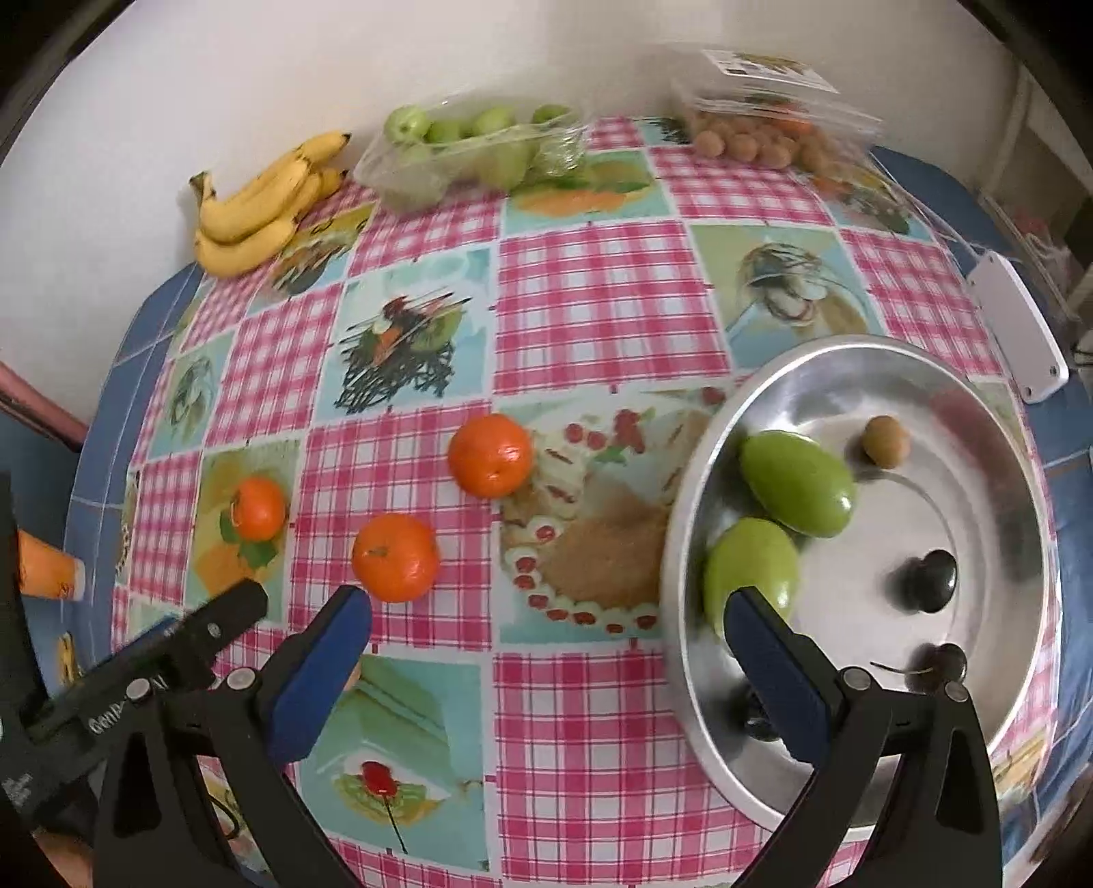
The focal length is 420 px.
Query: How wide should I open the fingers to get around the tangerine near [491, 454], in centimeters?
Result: 3.5 centimeters
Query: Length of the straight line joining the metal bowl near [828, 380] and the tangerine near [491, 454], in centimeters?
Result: 15.9 centimeters
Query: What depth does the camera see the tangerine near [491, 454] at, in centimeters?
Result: 16.6 centimeters
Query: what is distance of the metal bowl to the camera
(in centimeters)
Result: 16.1 centimeters
